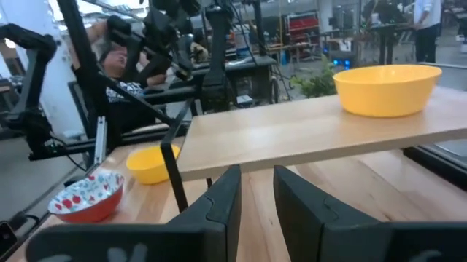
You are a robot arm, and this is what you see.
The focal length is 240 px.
How far apart are the jaw tips and the yellow bowl at [383, 91]? Tell me briefly.
It measures 23.8 cm.
